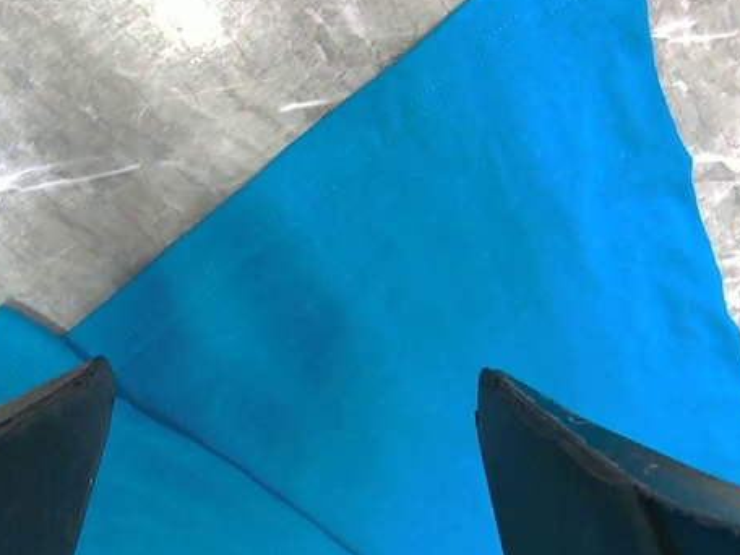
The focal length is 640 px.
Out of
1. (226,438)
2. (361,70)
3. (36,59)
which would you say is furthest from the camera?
(226,438)

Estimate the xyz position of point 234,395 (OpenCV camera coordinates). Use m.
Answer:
(-0.050, 0.044, 0.231)

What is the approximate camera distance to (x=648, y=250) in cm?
28.3

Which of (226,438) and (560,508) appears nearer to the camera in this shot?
(560,508)

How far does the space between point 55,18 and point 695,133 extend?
0.243 metres

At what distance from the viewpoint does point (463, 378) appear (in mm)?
268

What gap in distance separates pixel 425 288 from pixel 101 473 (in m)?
0.138

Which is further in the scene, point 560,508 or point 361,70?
point 361,70

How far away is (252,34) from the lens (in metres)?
0.195

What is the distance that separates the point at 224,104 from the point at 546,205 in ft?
0.428

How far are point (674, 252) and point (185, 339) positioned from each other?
21.2 centimetres

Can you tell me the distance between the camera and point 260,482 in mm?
247

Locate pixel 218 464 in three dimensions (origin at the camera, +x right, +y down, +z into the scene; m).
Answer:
(-0.058, 0.072, 0.236)

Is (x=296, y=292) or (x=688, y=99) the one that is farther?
(x=688, y=99)

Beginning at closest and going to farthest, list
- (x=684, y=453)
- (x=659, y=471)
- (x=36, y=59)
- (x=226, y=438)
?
1. (x=659, y=471)
2. (x=36, y=59)
3. (x=226, y=438)
4. (x=684, y=453)

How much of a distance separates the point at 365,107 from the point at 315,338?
0.084m

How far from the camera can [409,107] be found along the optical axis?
22.2 centimetres

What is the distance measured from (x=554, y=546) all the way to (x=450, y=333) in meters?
0.158

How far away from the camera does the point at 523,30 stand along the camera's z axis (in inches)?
9.01

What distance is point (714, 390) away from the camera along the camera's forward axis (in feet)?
1.077

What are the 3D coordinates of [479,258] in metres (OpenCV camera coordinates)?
(0.042, -0.007, 0.252)

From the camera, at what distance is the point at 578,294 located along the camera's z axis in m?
0.276

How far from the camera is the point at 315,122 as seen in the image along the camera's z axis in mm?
212
